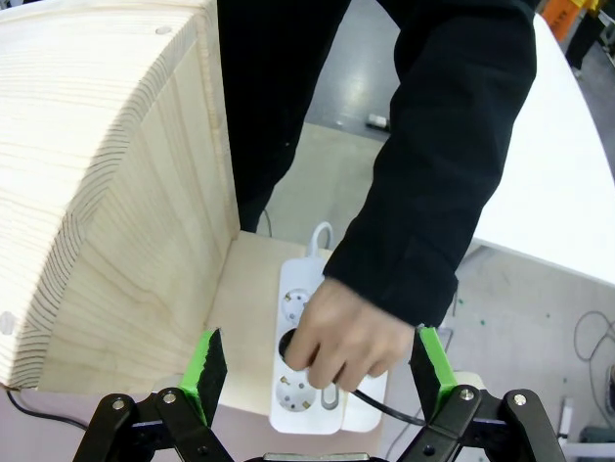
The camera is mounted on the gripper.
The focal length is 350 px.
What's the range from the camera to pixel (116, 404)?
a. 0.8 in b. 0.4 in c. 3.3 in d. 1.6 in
c.
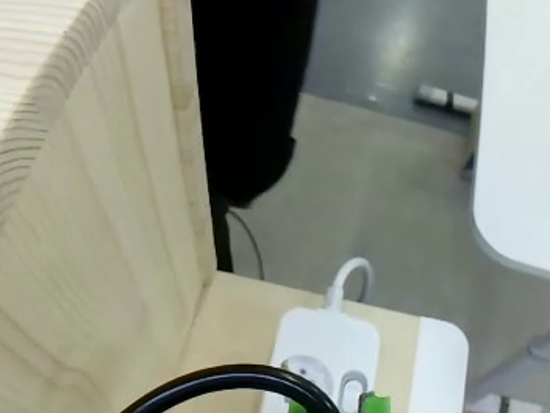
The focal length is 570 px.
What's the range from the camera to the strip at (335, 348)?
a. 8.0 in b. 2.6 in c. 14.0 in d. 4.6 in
c.
